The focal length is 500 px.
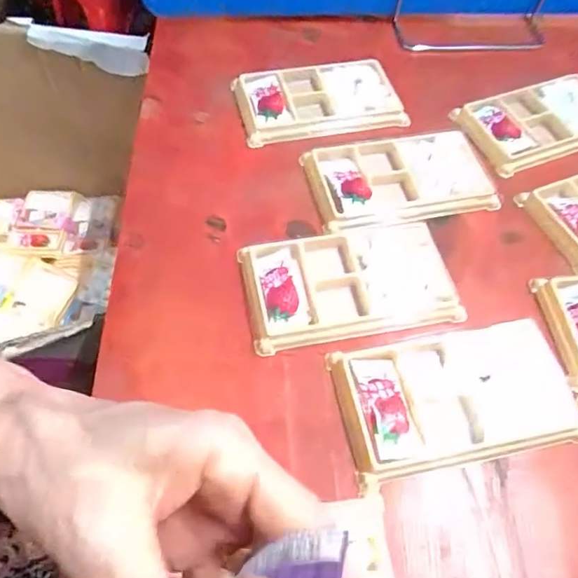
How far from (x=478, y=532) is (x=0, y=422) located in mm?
238

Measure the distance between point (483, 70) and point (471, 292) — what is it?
284 millimetres

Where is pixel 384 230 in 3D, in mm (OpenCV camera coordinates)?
(68, -41, 353)

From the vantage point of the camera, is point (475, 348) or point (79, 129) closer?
point (475, 348)

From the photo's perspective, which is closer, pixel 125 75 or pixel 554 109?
pixel 554 109

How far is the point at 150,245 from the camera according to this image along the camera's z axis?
0.35 m

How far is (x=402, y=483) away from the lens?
271 millimetres

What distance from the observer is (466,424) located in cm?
28.3

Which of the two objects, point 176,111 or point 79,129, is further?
point 79,129

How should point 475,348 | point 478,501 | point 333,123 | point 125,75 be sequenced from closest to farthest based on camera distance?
point 478,501 < point 475,348 < point 333,123 < point 125,75

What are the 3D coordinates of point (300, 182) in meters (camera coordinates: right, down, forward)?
(0.009, -0.082, 0.382)

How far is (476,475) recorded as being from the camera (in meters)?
0.28

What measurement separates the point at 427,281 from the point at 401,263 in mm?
21

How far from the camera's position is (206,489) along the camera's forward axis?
0.14 m

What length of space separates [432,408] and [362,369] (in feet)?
0.15

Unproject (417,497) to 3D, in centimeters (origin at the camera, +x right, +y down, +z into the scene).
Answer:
(6.9, 11.3, 26.9)

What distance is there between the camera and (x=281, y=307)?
31.5 centimetres

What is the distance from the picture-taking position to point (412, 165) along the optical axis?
390 mm

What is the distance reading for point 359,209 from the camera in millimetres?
361

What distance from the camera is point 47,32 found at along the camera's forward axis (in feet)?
1.85

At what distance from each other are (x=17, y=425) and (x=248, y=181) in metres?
0.27

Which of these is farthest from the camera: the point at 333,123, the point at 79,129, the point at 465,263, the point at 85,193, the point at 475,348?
the point at 85,193

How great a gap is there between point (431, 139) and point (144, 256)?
0.25 metres
